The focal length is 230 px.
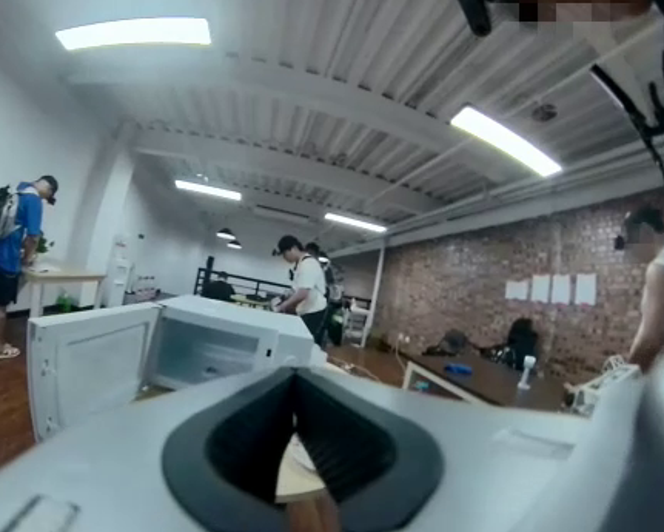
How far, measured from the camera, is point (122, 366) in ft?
1.169

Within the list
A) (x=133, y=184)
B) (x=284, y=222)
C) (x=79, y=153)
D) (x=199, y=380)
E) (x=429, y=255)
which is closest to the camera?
(x=199, y=380)

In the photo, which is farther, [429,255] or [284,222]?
[284,222]

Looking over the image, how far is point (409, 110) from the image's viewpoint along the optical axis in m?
1.934

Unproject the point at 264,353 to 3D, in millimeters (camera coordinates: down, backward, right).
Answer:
(233, -571, -171)

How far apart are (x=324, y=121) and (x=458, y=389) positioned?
265.8cm

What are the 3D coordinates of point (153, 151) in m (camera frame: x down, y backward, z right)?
(-1.686, -2.538, -2.542)

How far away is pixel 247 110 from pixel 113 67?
1486 mm

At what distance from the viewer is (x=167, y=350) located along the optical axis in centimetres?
54.7

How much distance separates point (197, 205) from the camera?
180.87 inches

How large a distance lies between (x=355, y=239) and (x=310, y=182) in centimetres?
245.6

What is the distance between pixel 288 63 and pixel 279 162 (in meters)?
1.539

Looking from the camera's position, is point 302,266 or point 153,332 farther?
point 302,266

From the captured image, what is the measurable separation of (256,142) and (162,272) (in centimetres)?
373.7

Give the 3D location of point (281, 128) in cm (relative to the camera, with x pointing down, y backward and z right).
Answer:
(-169.1, -254.3, -57.5)

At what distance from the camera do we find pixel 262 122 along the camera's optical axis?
95.83 inches

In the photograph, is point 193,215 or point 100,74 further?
point 193,215

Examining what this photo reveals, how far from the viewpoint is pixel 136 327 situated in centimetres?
39.4

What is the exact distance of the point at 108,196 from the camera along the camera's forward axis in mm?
2144

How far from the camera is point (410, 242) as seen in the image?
475.2 cm

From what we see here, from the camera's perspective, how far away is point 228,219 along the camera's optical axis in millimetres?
4904

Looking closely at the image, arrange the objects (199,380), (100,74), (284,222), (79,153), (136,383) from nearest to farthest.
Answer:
1. (136,383)
2. (199,380)
3. (100,74)
4. (79,153)
5. (284,222)

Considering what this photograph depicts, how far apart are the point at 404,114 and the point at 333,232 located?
3481mm
